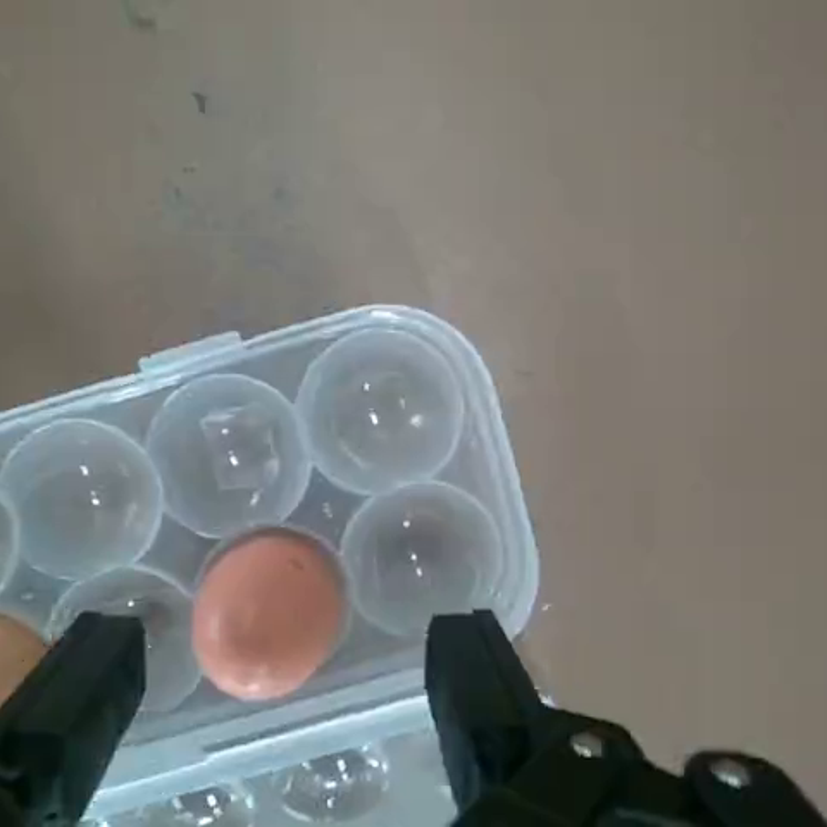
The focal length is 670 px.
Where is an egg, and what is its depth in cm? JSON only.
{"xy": [267, 603], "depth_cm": 18.9}
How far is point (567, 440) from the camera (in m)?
0.229
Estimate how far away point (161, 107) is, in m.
0.221
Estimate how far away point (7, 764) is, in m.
0.092
